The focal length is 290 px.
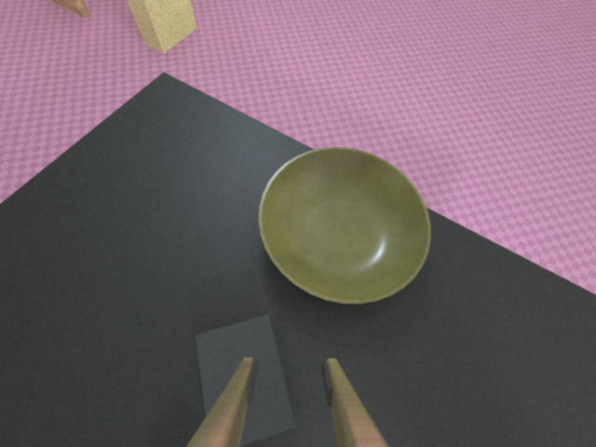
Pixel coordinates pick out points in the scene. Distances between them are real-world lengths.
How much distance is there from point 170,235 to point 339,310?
190 mm

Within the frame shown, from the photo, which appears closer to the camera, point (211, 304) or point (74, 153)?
point (211, 304)

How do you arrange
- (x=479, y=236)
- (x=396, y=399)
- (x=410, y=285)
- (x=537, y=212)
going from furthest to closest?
(x=537, y=212)
(x=479, y=236)
(x=410, y=285)
(x=396, y=399)

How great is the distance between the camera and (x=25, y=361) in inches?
9.78

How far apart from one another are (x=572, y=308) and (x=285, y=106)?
3.856ft

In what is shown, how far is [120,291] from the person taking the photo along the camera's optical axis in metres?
0.278

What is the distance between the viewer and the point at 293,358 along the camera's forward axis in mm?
263

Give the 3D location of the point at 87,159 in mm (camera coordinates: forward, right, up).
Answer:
(337, -245, 74)

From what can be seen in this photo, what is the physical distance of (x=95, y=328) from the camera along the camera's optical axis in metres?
0.263

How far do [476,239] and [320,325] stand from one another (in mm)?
201

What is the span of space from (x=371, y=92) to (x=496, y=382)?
1.304m

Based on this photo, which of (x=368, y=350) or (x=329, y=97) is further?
(x=329, y=97)

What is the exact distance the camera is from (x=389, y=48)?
57.79 inches

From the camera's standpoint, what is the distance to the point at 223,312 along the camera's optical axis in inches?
10.85

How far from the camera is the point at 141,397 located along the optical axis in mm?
243

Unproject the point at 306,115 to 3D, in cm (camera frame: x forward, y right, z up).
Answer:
(124.1, 3.8, 46.0)

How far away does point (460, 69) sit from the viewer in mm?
1435
